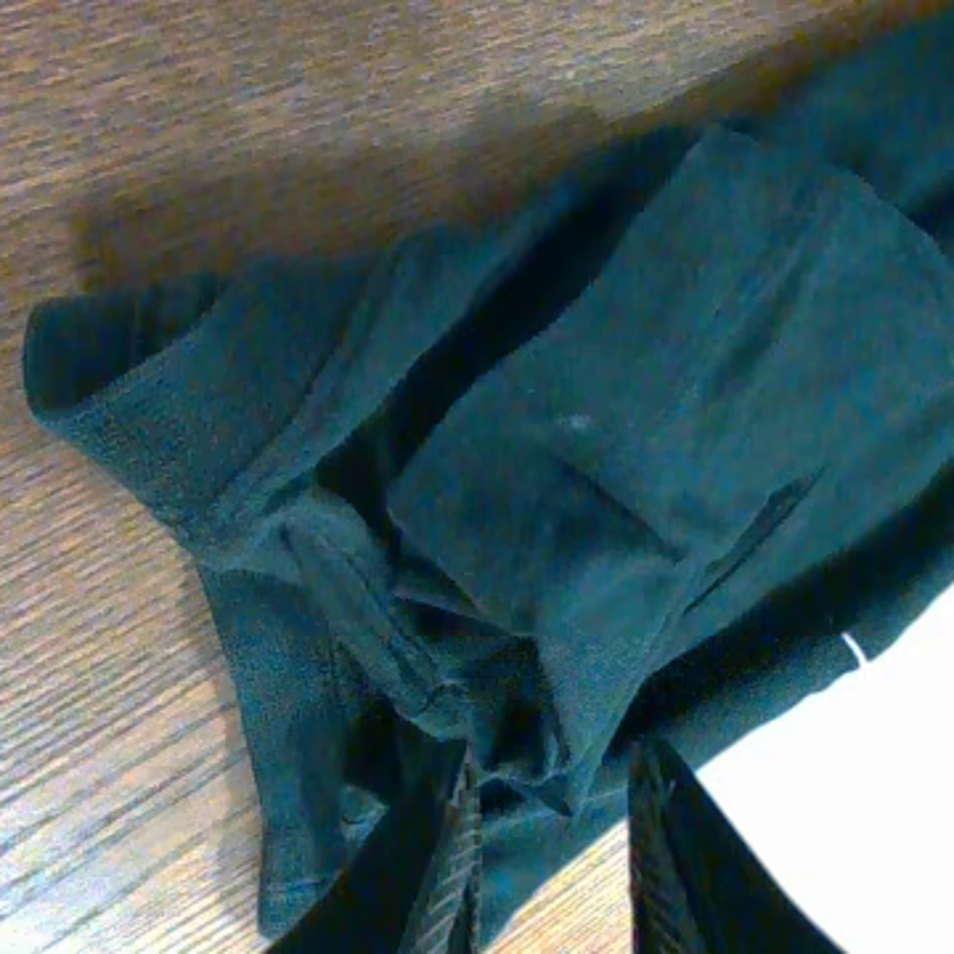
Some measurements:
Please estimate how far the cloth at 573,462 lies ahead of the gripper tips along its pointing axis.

55mm

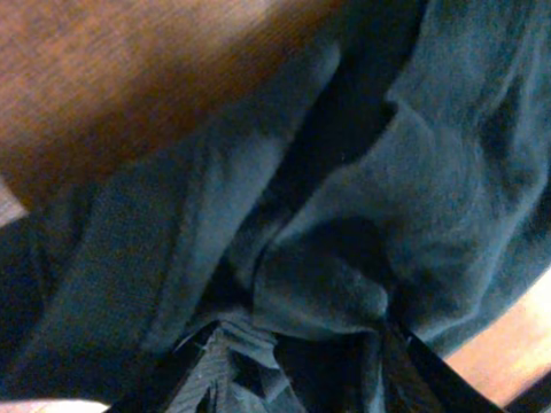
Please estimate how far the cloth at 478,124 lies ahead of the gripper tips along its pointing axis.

40mm

